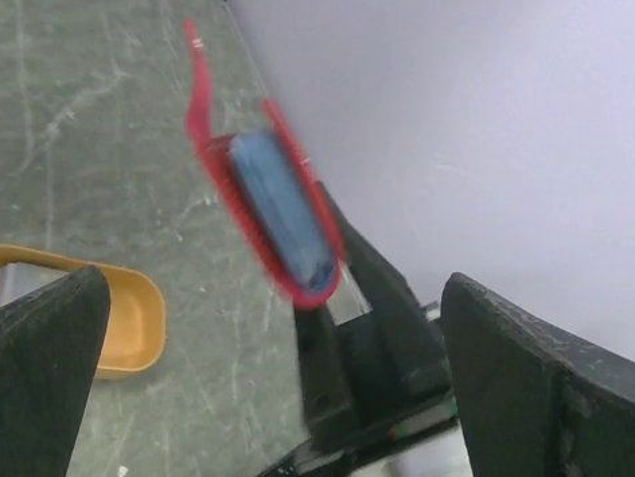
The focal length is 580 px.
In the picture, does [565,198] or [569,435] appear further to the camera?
[565,198]

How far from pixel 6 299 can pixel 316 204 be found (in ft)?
1.310

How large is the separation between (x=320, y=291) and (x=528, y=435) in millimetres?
128

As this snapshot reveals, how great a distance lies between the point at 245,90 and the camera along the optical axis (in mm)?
893

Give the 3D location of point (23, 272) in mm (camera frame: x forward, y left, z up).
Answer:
(517, 267, -31)

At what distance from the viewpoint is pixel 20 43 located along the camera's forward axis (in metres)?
0.639

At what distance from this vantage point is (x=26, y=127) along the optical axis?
605mm

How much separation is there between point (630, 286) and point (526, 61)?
30.1cm

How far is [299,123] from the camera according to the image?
0.954 metres

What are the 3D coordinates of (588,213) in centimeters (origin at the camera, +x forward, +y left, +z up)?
(71.9, -33.1, 3.1)

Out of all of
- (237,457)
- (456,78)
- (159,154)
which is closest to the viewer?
(237,457)

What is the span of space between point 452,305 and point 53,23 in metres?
0.706

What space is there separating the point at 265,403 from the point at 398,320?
0.471 meters

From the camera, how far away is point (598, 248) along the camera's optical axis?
720 millimetres

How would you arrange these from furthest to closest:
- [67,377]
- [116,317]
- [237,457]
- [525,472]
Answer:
[237,457] > [116,317] > [67,377] > [525,472]

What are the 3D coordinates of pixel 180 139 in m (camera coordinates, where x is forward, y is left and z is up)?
(0.754, 0.180, 0.130)

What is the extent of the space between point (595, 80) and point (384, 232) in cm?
35.9

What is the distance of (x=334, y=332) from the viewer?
0.849 feet

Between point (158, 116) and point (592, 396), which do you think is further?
point (158, 116)

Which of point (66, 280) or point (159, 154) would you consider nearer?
point (66, 280)

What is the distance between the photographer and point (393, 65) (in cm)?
83.7

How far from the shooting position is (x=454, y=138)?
80.4cm

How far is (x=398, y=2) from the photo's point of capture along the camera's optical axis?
2.665 feet
